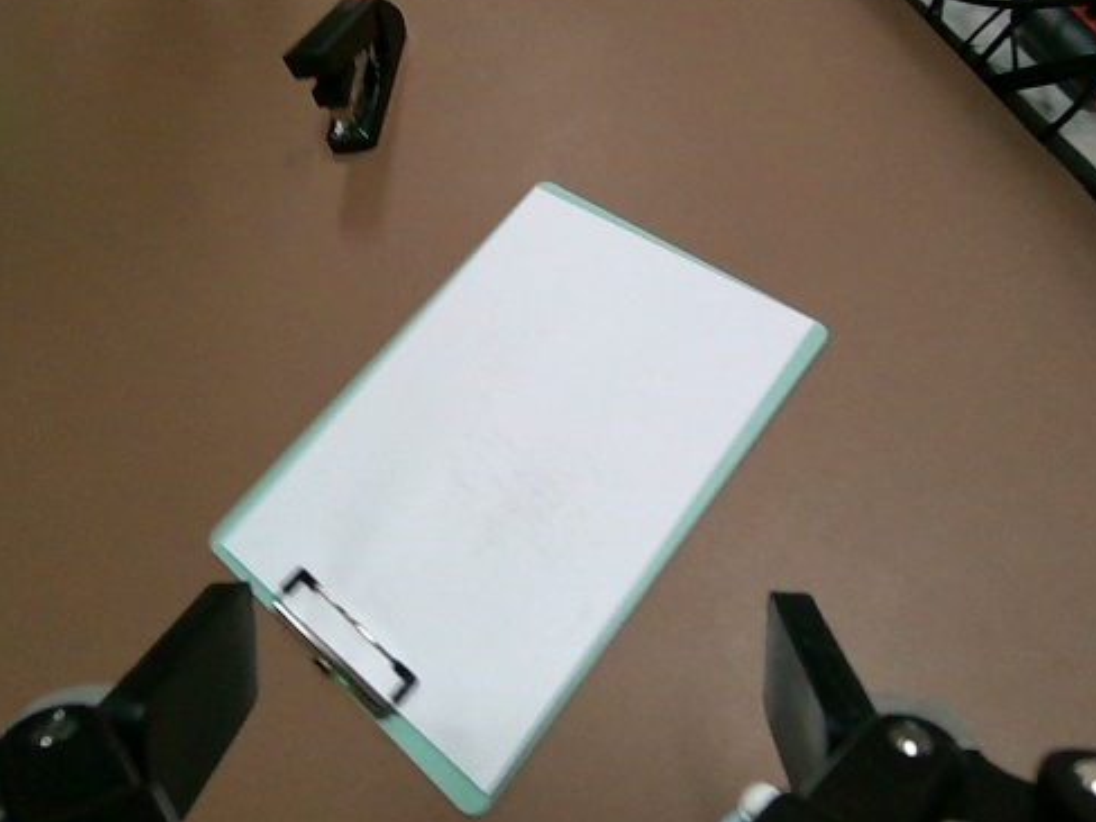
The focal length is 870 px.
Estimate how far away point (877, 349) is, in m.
0.482
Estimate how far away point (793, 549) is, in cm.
43.2
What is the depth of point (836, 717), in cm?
11.4
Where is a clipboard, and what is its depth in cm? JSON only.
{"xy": [477, 513], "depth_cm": 47.5}
